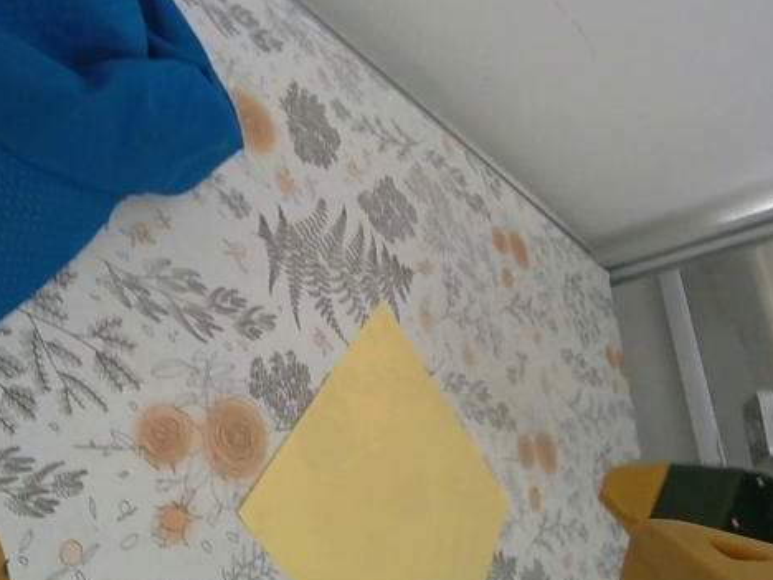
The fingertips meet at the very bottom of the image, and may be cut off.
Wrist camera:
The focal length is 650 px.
In the gripper's forward direction, the gap from the tips to the sheet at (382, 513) measures 23.3 centimetres.
